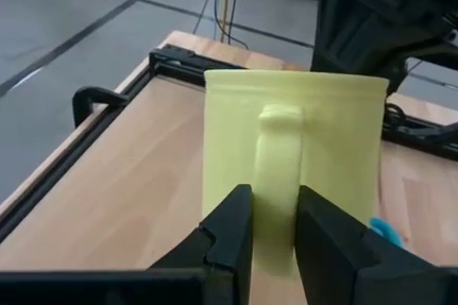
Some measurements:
Starting at the gripper's fingertips, how far do you go along each camera axis (x right, y down, z forward) to get to the yellow mug? Answer in millimeters as x, y, z.
(4, -24, -14)

Please determine the vector pointing from the gripper's fingertips to the handle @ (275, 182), with components in millimeters along the camera axes (x right, y down, z forward).
(0, -7, -13)

